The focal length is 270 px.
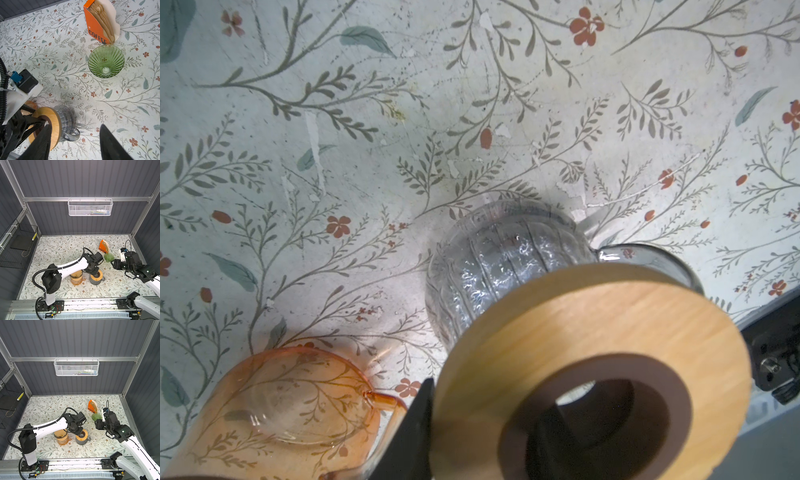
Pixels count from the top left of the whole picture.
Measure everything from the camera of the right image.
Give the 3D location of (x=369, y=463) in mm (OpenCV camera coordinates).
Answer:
(-56, 106, 136)

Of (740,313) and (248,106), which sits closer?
(248,106)

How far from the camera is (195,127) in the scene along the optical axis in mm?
141

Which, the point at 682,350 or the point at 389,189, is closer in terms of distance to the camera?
the point at 682,350

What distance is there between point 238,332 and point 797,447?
0.539 meters

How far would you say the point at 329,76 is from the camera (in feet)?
0.468

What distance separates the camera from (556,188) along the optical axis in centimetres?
17.7

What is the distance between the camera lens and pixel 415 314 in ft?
0.617

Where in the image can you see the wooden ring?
[615, 316]

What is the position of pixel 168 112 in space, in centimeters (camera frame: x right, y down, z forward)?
(-15.8, -6.1, 13.8)

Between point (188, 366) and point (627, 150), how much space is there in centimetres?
31.7

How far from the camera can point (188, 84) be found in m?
0.136

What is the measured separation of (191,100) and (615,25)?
0.230 m

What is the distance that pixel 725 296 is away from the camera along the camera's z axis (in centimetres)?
22.1

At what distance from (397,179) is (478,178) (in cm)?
4.9

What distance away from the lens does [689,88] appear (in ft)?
0.557

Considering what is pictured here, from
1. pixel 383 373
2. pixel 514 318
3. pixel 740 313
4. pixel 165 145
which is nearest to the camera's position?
pixel 514 318

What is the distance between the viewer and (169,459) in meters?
0.193
